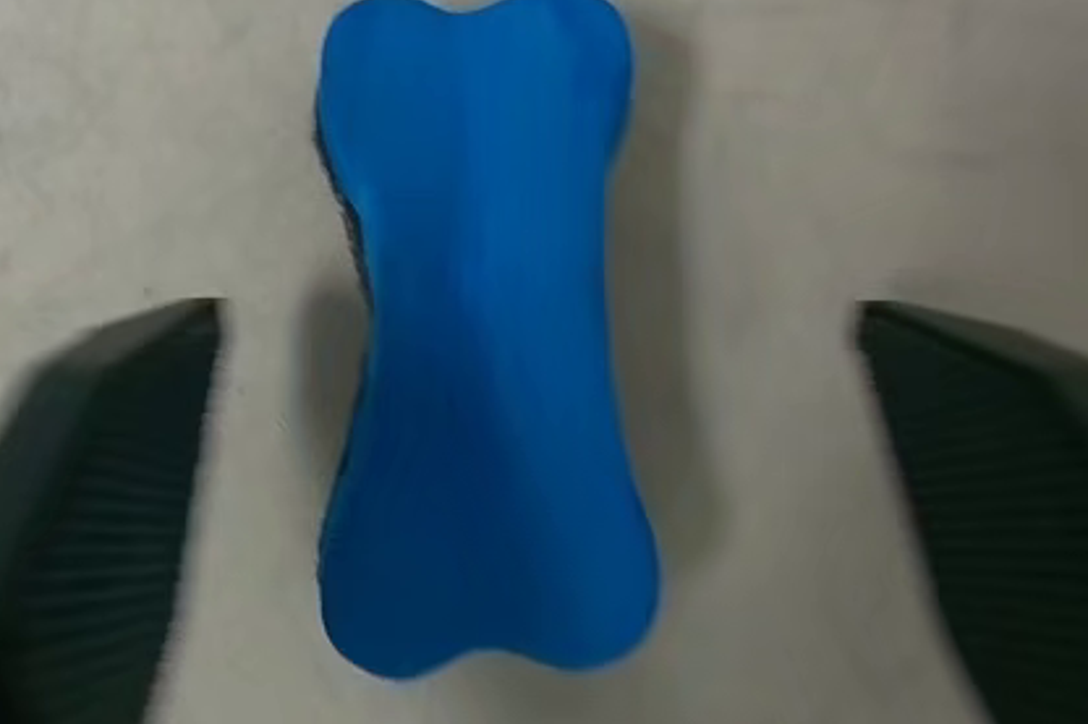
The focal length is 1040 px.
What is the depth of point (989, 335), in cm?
8.6
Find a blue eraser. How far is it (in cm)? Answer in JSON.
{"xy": [485, 518], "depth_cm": 10.1}
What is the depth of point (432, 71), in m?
0.115
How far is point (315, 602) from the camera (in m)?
0.111
